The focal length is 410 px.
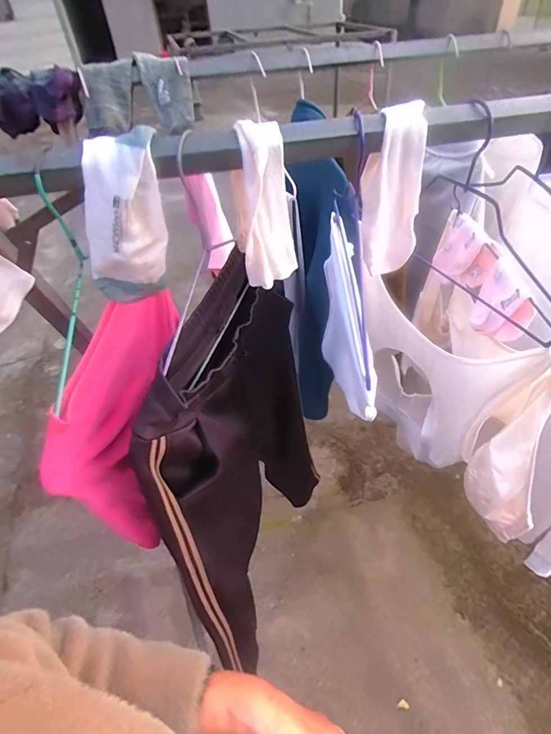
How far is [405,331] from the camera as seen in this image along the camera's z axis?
64.2 cm

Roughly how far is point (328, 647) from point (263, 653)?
0.644 feet

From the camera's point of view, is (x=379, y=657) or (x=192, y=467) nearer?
(x=192, y=467)

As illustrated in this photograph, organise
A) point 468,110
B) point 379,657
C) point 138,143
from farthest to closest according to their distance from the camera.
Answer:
point 379,657
point 468,110
point 138,143

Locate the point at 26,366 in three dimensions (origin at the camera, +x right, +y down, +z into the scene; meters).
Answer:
(-1.348, -0.002, 2.195)

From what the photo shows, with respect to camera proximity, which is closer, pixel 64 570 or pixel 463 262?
pixel 463 262

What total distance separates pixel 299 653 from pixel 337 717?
0.172 meters

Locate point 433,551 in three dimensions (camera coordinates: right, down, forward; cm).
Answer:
(54.1, 62.9, 138.8)

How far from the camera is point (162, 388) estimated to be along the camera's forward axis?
1.185 feet

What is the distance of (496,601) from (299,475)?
29.96 inches

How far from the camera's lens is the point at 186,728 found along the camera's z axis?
12.36 inches

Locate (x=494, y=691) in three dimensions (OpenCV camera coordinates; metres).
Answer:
(0.597, 0.886, 1.108)

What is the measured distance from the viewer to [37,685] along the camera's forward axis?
0.621ft

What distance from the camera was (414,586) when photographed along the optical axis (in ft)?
4.344

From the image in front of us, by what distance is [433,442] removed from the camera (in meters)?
0.631

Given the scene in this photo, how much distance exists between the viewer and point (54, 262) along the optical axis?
1.521 feet

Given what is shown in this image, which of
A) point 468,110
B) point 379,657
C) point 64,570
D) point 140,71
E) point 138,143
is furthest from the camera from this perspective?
point 64,570

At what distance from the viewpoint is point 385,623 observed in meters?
1.260

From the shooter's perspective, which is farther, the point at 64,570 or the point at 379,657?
the point at 64,570

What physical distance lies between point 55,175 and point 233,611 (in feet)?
2.651

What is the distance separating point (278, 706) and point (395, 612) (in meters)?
1.129

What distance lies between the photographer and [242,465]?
2.221ft

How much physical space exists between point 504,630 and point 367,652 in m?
0.418
